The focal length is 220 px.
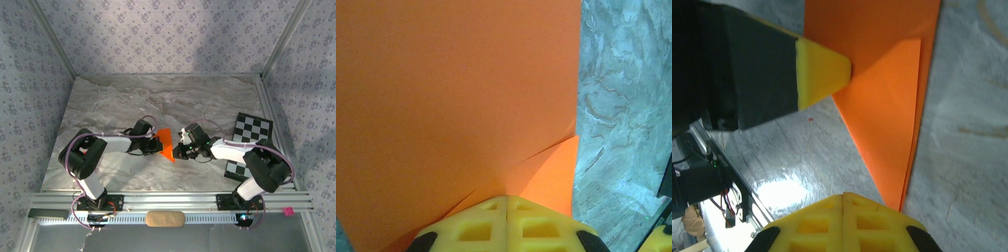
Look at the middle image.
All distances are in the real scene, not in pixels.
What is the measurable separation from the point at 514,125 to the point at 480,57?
0.030 m

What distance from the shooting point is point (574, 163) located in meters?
0.125

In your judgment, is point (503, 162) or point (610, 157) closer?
point (503, 162)

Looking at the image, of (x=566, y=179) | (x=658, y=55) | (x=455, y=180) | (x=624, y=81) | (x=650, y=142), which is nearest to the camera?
(x=455, y=180)

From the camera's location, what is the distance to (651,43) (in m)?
0.161

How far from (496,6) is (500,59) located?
0.016 meters

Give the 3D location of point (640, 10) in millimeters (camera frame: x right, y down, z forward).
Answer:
(83, -70, 135)

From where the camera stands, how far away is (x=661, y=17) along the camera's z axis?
6.31 inches

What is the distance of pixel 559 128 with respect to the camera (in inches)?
4.21

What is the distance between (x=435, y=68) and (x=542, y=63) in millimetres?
45

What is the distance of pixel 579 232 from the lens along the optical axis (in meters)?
0.062

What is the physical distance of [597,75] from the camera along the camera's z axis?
120 mm

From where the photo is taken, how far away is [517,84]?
0.269 feet

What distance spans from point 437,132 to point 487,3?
41 millimetres

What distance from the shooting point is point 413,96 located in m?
0.058

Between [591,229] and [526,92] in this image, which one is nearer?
[591,229]

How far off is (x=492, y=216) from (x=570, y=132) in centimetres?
6.2

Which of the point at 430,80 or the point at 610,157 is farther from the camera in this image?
the point at 610,157

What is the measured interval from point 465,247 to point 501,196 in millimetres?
33

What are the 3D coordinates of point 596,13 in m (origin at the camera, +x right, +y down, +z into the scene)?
(0.044, -0.053, 0.105)

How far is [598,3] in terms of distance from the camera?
0.341ft

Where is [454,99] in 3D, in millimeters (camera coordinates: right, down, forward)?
(-15, -8, 67)

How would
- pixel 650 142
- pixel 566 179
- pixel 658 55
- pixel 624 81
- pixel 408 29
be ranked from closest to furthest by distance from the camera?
1. pixel 408 29
2. pixel 566 179
3. pixel 624 81
4. pixel 658 55
5. pixel 650 142
